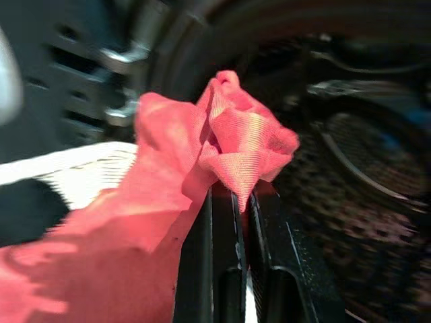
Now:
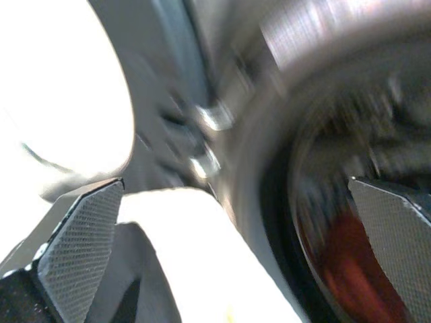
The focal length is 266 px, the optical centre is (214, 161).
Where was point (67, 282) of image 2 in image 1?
on the gripper
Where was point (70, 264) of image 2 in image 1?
on the gripper
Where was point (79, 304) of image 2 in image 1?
on the gripper
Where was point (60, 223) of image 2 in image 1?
on the gripper
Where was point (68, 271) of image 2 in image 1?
on the gripper
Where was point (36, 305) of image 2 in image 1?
on the gripper
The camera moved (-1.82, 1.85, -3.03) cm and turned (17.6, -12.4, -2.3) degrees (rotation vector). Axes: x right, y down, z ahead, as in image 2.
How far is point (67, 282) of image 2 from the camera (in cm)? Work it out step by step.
Same point in image 1: it moves with the camera, so can't triangulate
Depth by eye ≈ 6.4 cm
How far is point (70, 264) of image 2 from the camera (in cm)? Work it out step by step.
Same point in image 1: it moves with the camera, so can't triangulate
Depth by eye ≈ 6.6 cm
